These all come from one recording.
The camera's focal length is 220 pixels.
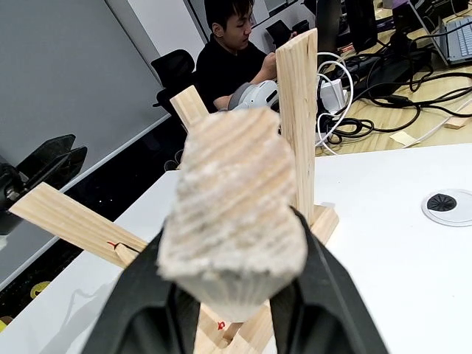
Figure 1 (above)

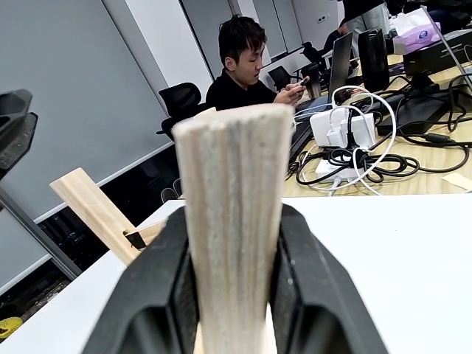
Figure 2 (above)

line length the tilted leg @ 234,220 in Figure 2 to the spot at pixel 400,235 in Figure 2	0.309 m
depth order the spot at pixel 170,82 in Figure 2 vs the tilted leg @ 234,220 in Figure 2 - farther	The spot at pixel 170,82 in Figure 2
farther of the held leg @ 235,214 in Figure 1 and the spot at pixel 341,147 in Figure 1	The spot at pixel 341,147 in Figure 1
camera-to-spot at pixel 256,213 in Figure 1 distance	0.063 m
